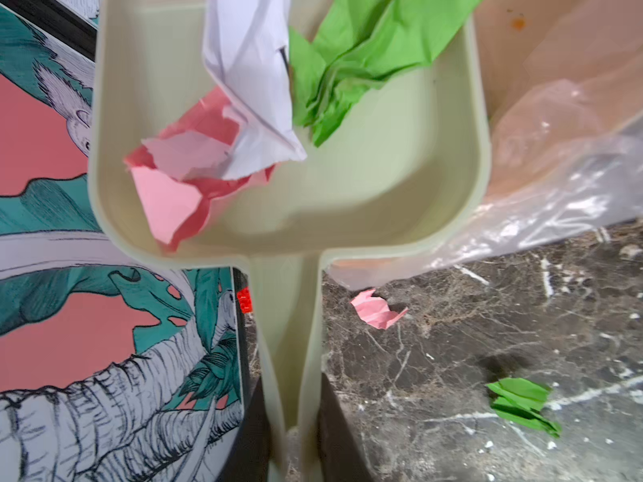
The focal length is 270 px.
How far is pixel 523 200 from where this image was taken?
11.0 centimetres

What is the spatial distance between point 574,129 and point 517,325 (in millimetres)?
285

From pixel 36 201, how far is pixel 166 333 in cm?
23.0

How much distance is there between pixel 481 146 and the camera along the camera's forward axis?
0.083 meters

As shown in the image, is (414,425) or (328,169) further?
(414,425)

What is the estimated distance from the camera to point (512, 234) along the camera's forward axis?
113 mm

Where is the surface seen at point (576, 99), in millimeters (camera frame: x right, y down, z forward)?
(100, -53, 117)

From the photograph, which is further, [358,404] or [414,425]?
[358,404]

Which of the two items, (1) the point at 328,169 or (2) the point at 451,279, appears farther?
(2) the point at 451,279

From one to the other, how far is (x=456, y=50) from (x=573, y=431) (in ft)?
1.245

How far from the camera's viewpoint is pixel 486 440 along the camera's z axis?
332 mm

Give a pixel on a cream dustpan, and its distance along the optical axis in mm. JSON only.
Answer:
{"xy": [374, 187], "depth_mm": 111}

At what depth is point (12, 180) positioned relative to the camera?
261 mm

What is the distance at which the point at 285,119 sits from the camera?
0.342 feet

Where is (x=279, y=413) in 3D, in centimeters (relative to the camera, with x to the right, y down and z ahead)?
(-1.2, 4.3, 7.3)

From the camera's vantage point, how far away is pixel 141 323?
1.191 ft

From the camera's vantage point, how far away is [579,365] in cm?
31.2

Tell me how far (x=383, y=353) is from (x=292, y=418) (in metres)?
0.339
